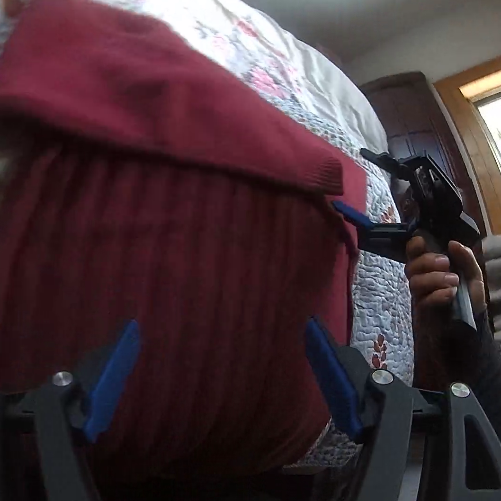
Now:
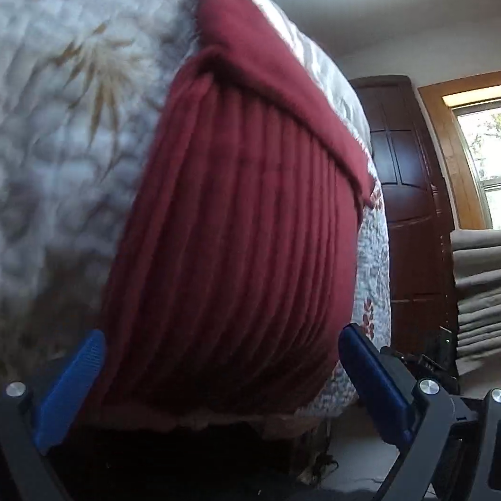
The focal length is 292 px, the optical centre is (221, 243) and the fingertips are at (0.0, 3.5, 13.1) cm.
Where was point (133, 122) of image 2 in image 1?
out of view
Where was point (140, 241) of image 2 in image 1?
out of view
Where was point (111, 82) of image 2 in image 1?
out of view
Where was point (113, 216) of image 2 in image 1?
out of view
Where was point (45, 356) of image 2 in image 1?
out of view
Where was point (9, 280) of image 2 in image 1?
out of view
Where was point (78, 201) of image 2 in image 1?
out of view
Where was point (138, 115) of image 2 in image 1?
out of view
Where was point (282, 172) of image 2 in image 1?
[156, 227]
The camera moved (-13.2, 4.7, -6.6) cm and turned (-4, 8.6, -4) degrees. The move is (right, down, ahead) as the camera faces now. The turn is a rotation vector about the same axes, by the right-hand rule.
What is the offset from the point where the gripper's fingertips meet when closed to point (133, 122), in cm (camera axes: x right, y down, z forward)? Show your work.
Same point in image 1: out of view, so can't triangulate
Estimated depth ≈ 19.3 cm
Right of the camera ≈ -6.4 cm
Down from the camera ≈ -8.8 cm
Offset = (right, down, depth) − fingertips = (-6.4, -8.8, 19.3) − (0.0, 3.5, 13.1) = (-6.4, -12.3, 6.2) cm
Between the fingers? no
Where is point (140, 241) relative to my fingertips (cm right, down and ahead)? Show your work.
Same point in image 1: out of view, so can't triangulate
Estimated depth ≈ 18.0 cm
Right of the camera = (x − centre x) × depth ÷ focal length = (140 − 221) × 18.0 ÷ 292 = -5.0 cm
Down from the camera = (y − centre y) × depth ÷ focal length = (241 − 243) × 18.0 ÷ 292 = -0.1 cm
Offset = (right, down, depth) − fingertips = (-5.0, -0.1, 18.0) − (0.0, 3.5, 13.1) = (-5.0, -3.6, 4.9) cm
Between the fingers? no
